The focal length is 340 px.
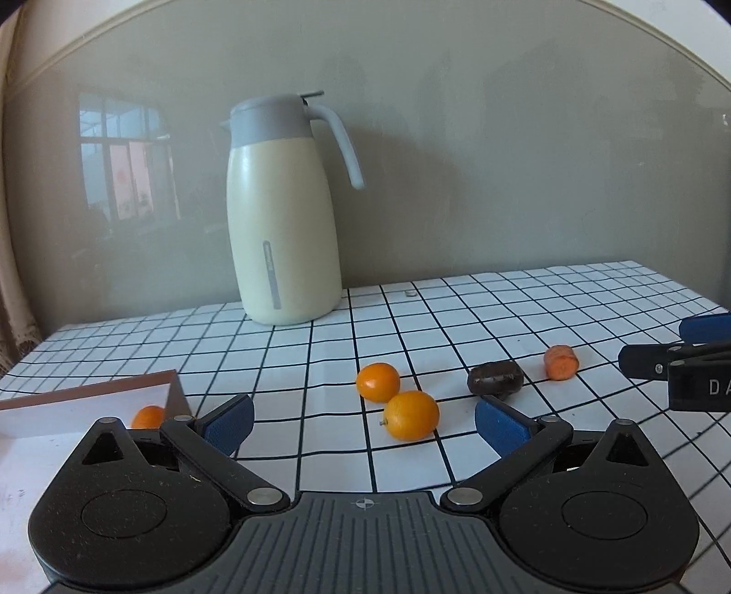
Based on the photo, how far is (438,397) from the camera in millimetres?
260

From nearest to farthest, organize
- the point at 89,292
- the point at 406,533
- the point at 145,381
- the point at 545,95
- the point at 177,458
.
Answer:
the point at 406,533 → the point at 177,458 → the point at 145,381 → the point at 545,95 → the point at 89,292

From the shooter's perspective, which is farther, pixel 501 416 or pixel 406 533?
pixel 501 416

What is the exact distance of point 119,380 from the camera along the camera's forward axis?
8.81 inches

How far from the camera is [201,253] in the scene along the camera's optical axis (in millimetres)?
483

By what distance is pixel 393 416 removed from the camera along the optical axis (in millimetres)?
212

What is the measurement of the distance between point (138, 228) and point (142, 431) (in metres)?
0.510

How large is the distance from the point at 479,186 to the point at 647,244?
433mm

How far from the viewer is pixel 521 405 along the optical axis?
0.237 m

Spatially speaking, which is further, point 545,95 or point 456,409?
point 545,95

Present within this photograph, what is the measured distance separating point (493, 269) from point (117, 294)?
651 millimetres

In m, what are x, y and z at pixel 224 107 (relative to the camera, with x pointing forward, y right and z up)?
(0.403, -0.206, 0.305)

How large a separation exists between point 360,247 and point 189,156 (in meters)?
0.302

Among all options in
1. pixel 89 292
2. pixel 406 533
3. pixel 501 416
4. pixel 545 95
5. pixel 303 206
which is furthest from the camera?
pixel 89 292

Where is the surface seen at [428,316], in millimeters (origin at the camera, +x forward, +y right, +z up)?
(392, 73, -2)

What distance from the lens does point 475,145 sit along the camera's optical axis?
45.5 centimetres

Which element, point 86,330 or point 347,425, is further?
point 86,330

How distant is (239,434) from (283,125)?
1.085ft

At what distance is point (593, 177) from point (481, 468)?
0.562m

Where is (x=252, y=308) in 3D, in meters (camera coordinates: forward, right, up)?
(0.400, -0.136, 0.009)

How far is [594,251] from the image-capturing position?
532mm

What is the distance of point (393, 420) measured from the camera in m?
0.211

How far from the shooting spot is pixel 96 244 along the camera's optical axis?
0.452 m
